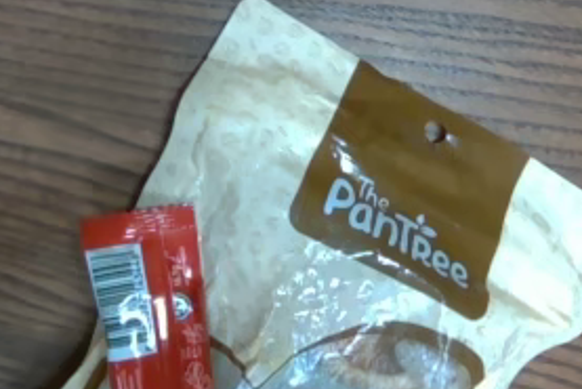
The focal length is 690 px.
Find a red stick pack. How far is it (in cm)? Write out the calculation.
Position in the image: (141, 244)
Opposite edges: (112, 388), (212, 374)
Apparent size = √((212 - 112)² + (388 - 374)²) = 101 px
Actual size ≈ 2.8 cm
Depth = focal length · actual size / apparent size = 690 · 2.8 / 101 = 19.1 cm
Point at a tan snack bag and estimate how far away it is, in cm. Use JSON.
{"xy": [408, 249], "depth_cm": 20.7}
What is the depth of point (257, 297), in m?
0.203
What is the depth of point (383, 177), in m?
0.212
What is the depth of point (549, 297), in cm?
22.6
